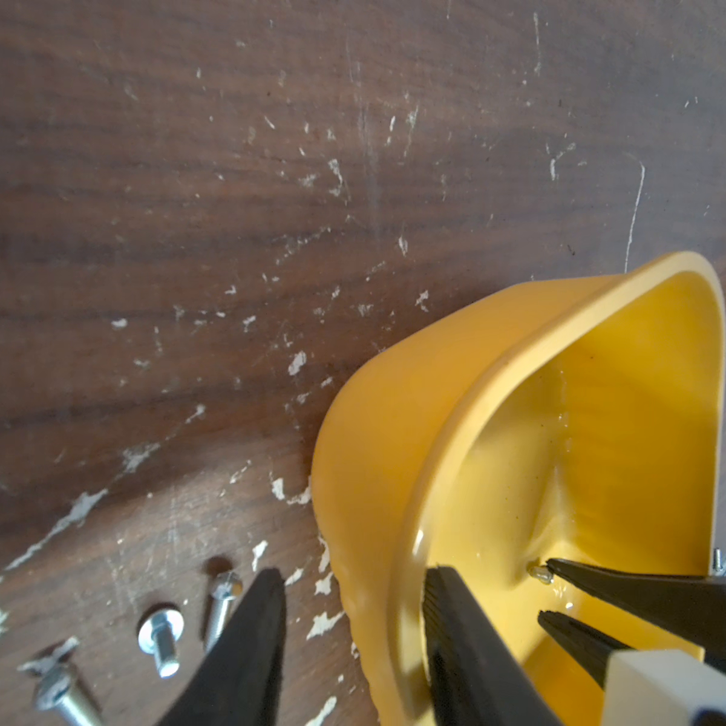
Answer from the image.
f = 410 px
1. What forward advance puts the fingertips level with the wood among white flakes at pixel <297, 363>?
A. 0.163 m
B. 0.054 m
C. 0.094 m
B. 0.054 m
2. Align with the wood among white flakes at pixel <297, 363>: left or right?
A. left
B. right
A. left
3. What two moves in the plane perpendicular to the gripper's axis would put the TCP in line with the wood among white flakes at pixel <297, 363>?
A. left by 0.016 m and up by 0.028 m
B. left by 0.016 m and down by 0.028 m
A. left by 0.016 m and up by 0.028 m
